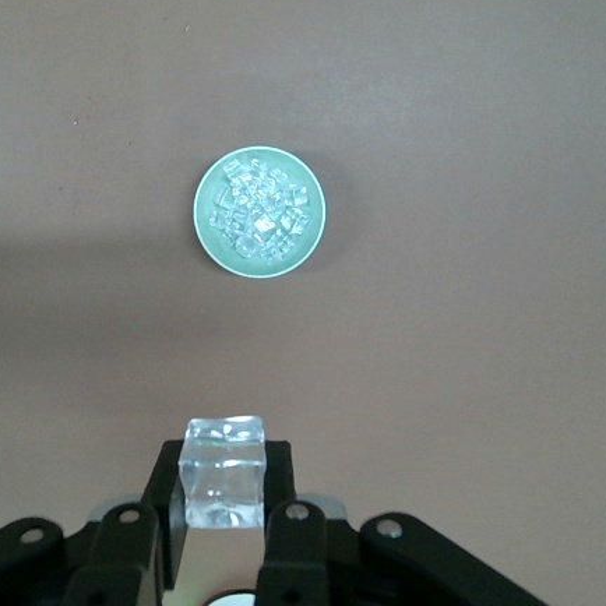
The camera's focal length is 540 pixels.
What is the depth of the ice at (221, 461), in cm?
14.1
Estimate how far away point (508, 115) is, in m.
0.573
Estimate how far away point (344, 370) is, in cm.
63.8
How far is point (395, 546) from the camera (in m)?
0.103
